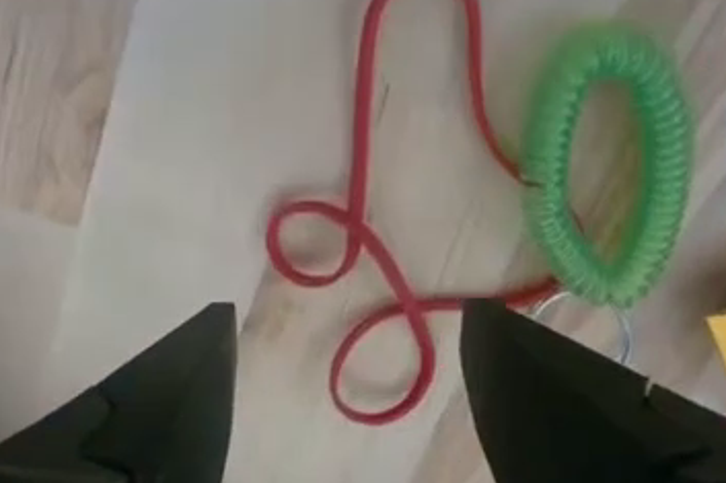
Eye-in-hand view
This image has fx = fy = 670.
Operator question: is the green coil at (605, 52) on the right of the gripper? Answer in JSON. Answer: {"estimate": true}
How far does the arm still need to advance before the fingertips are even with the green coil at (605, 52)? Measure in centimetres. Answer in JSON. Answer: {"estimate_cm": 3.8}
